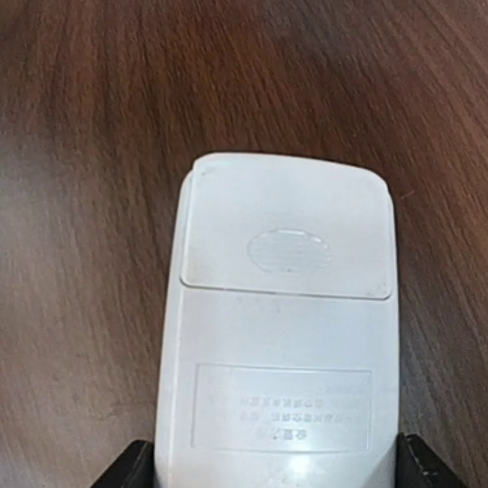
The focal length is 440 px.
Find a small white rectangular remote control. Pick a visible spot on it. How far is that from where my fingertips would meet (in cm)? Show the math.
Where the fingertips would meet: pixel (273, 464), depth ≈ 9.2 cm
Small white rectangular remote control: pixel (279, 409), depth ≈ 8.5 cm
Ahead = object depth − fingertip depth = 8.5 − 9.2 = -0.7 cm
Right of the fingertips ≈ 0.1 cm
Down from the fingertips ≈ -1.8 cm
Total distance = √(ahead² + right² + down²) = √((-0.7)² + 0.1² + (-1.8)²) = 1.9 cm
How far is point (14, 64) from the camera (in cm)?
12.9
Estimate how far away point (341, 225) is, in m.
0.103
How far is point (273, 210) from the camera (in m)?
0.102
